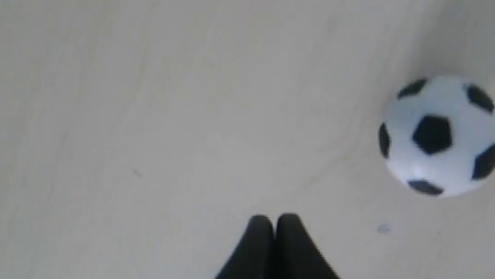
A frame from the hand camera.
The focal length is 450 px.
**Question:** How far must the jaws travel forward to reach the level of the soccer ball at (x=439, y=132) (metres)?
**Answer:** Approximately 0.012 m.

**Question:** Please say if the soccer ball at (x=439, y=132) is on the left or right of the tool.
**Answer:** It's right for the soccer ball at (x=439, y=132).

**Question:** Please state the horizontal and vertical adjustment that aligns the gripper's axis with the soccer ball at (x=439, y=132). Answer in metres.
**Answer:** It's 0.044 m to the right and 0.028 m up in the gripper's frame.

